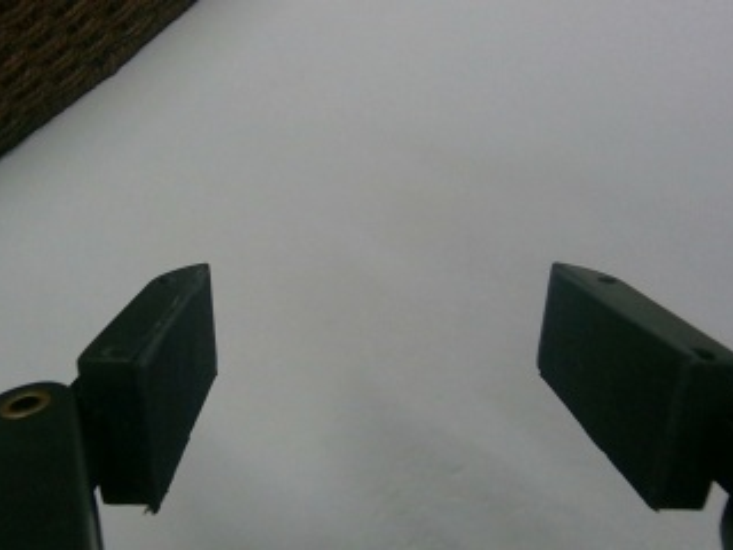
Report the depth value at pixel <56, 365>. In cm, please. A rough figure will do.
21 centimetres

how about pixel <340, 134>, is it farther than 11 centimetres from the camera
Yes

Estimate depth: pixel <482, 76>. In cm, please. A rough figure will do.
25 centimetres

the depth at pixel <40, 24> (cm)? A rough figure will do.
27 centimetres

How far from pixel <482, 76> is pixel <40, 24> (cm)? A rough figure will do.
25 centimetres

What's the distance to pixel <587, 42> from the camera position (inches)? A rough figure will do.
10 inches

